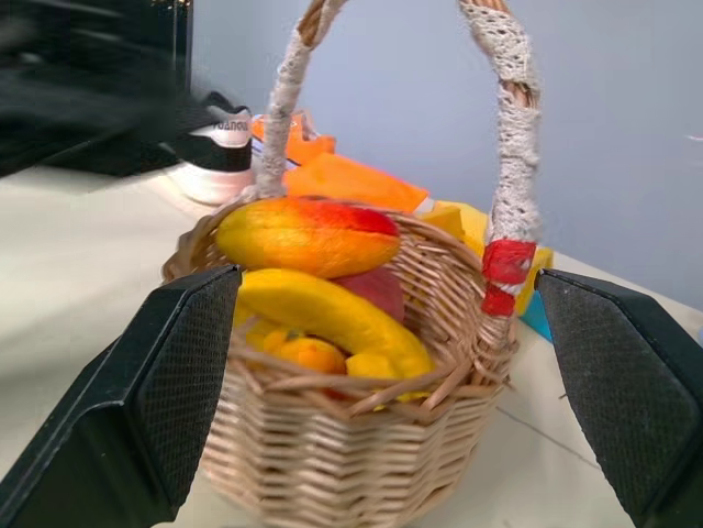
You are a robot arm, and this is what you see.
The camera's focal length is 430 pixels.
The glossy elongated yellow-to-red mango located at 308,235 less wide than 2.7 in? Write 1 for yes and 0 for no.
1
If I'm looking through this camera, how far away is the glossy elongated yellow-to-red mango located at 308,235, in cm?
25.4 cm
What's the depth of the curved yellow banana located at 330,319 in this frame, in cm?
25.7 cm
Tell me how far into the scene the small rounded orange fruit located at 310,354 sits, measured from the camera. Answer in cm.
23.6 cm
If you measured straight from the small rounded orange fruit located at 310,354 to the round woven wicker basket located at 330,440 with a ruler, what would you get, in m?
0.064 m
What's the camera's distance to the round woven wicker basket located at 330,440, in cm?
17.8 cm
